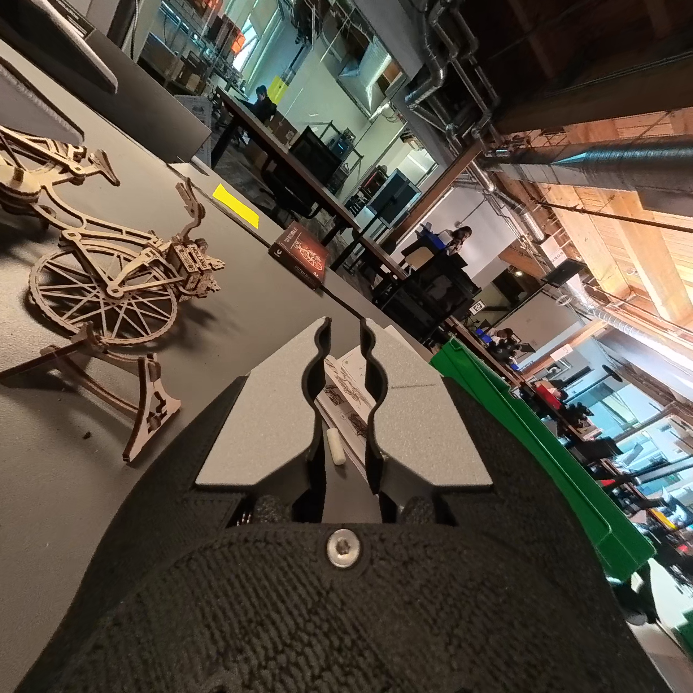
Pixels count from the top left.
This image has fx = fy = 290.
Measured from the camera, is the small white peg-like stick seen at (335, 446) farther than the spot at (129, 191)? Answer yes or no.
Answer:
No
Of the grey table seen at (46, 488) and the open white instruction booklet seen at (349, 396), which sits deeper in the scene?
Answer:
That would be the open white instruction booklet.
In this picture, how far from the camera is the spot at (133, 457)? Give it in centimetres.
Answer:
Roughly 12.5 cm from the viewpoint.
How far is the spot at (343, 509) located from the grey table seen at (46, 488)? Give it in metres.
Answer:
Around 0.149 m.
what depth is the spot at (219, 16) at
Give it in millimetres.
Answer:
I'd estimate 4540 mm.
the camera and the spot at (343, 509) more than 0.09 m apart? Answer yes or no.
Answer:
Yes
